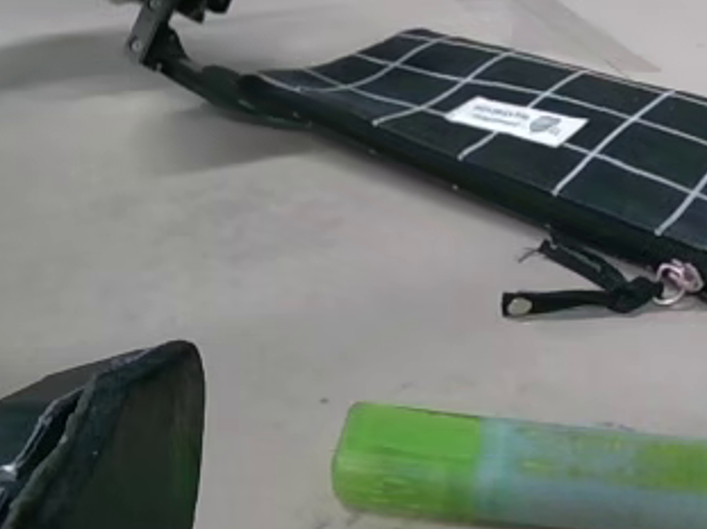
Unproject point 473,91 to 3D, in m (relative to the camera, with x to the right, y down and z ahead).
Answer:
(0.051, -0.074, 0.381)

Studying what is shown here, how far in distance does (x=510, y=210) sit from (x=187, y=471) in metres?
0.242

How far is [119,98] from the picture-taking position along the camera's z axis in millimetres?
426

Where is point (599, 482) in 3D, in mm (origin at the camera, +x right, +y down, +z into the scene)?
(57, 50, 203)

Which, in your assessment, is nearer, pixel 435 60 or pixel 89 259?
pixel 89 259

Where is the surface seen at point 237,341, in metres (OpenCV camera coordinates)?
(-0.034, 0.023, 0.271)

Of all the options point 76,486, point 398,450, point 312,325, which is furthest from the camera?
point 312,325

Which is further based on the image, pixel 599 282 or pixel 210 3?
pixel 210 3

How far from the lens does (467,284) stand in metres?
0.290

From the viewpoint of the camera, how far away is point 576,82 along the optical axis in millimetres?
387

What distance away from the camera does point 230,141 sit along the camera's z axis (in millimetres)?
384

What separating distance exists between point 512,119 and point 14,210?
19.5 cm

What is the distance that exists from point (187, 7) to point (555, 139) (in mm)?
167

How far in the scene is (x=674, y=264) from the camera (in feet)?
0.914

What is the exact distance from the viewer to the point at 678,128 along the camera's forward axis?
0.347 m

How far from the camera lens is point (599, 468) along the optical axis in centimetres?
20.5

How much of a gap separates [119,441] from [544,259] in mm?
240

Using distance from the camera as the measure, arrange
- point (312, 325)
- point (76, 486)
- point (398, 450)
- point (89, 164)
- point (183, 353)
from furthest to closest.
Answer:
1. point (89, 164)
2. point (312, 325)
3. point (398, 450)
4. point (183, 353)
5. point (76, 486)

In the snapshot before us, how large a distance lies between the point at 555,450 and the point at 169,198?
0.634 feet

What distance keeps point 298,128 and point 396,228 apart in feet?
0.287

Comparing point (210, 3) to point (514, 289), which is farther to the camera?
point (210, 3)

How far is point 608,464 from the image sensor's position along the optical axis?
8.07 inches

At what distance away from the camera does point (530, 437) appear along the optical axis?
210 mm
